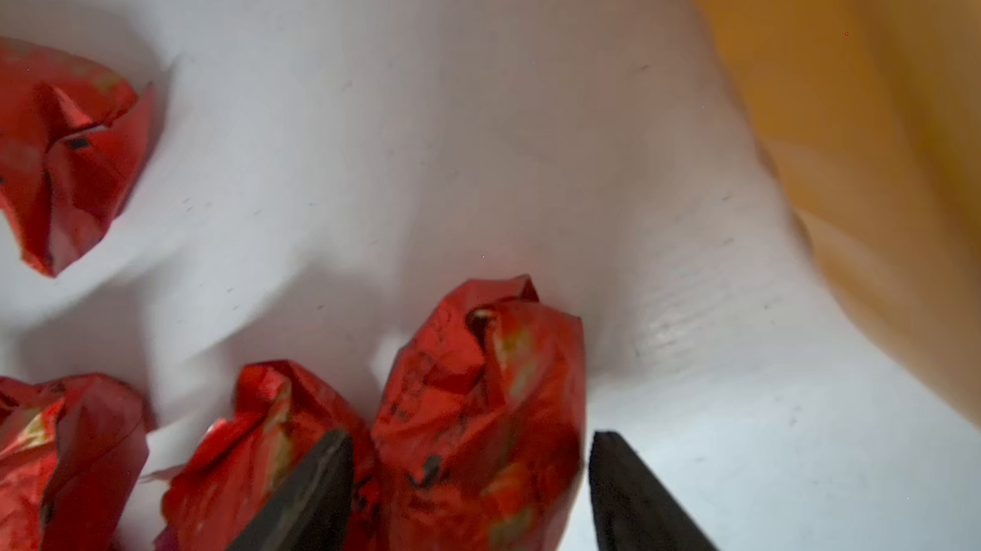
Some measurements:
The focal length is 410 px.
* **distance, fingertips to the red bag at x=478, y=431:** 2.0 cm.
